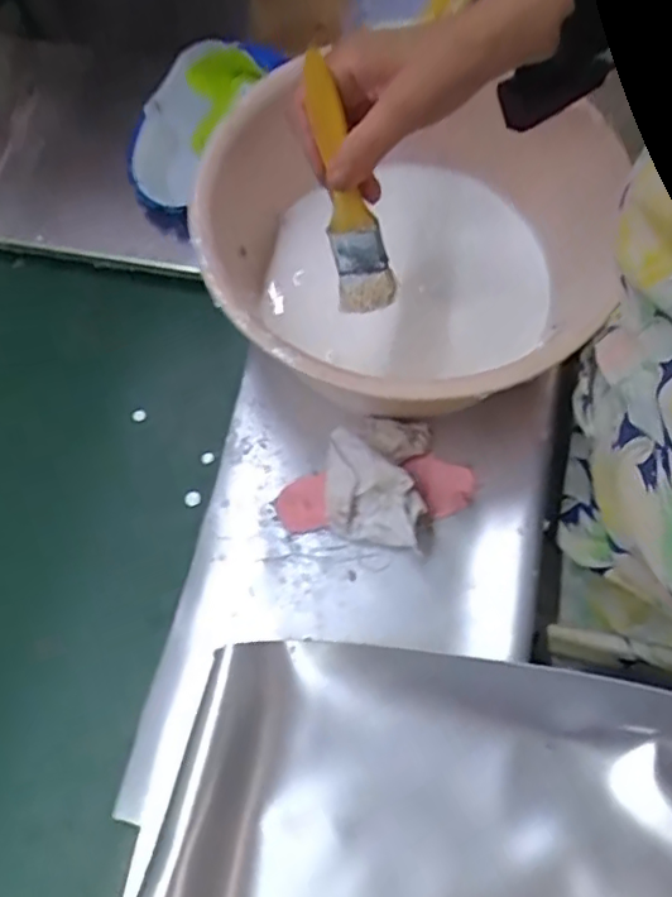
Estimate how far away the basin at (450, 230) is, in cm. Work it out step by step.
Opposite edges: (190, 232), (615, 232)
Physical span ≈ 33.0 cm
Span in pixels = 615 − 190 = 425 px
Focal length ≈ 720 px
Depth = focal length × physical span / span in pixels = 720 × 33.0 / 425 = 55.9 cm
